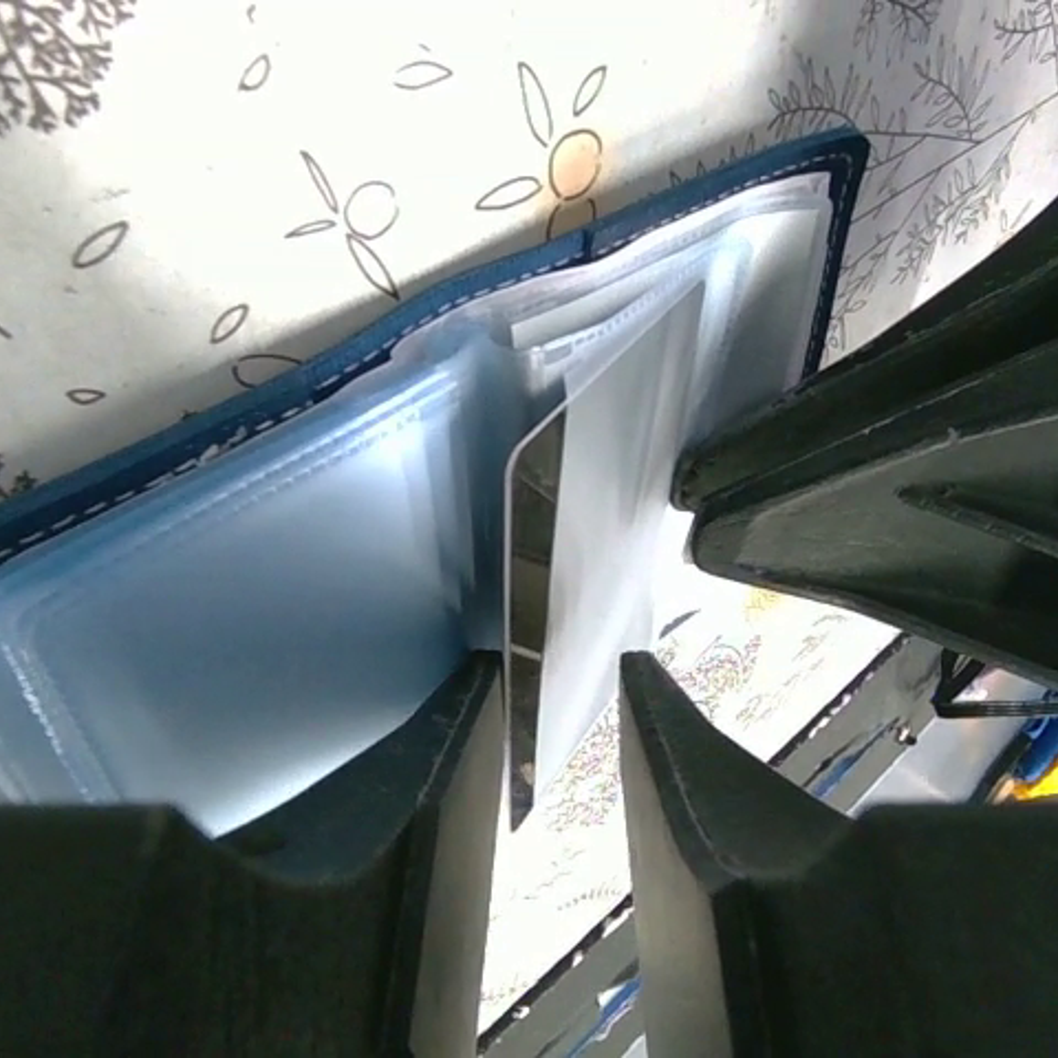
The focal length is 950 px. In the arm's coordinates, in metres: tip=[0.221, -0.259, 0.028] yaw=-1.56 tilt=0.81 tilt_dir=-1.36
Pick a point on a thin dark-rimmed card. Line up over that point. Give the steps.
Thin dark-rimmed card: at (527, 598)
Spot straight below the gripper: (554, 651)
Error right in the picture ≈ -0.006 m
Error up in the picture ≈ 0.015 m
Picture right, in the arm's axes = (cos(yaw), sin(yaw)) = (cos(-1.56), sin(-1.56)) = (0.011, -1.000)
Picture up, in the arm's axes = (-sin(yaw), cos(yaw)) = (1.000, 0.011)
Move = error right × picture right + error up × picture up = -0.006 × (0.011, -1.000) + 0.015 × (1.000, 0.011) = (0.015, 0.006) m
Goal = tip + move = (0.221, -0.259) + (0.015, 0.006) = (0.236, -0.253) m
Distance to move = √(0.015² + 0.006²) = 0.016 m
Lined up already (within 0.02 m)? 0.016 < 0.02, so yes
